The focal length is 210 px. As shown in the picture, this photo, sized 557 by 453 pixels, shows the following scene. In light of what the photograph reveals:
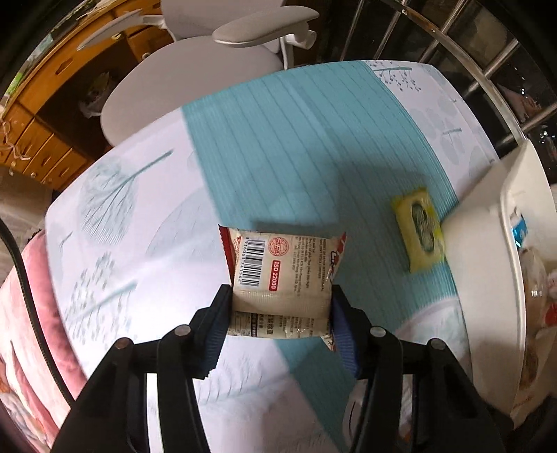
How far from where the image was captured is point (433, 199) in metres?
0.167

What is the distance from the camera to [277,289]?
0.342 ft

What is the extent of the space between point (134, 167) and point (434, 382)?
24.6 centimetres

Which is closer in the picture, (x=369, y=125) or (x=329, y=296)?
(x=329, y=296)

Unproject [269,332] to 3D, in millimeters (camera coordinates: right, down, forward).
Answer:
(-4, 47, 99)

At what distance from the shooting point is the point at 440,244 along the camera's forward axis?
142mm

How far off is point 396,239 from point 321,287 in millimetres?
95

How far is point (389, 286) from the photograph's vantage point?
15.2cm

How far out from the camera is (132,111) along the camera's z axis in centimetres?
38.0

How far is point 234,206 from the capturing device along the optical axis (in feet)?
0.517

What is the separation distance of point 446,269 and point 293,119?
0.656ft

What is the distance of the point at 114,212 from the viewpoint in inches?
6.05

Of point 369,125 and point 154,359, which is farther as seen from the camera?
point 369,125

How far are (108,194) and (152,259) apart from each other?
0.086 metres

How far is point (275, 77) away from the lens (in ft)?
0.589

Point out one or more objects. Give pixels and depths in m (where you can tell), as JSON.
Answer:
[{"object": "red-edged white snack packet", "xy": [282, 275], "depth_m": 0.107}, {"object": "metal railing", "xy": [487, 70]}, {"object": "grey office chair", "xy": [209, 66], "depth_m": 0.402}, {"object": "white bin", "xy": [487, 279]}, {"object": "yellow-green snack packet", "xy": [420, 230], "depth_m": 0.142}]

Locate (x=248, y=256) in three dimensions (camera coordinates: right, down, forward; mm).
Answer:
(-15, 11, 111)

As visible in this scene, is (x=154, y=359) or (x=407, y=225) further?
(x=407, y=225)
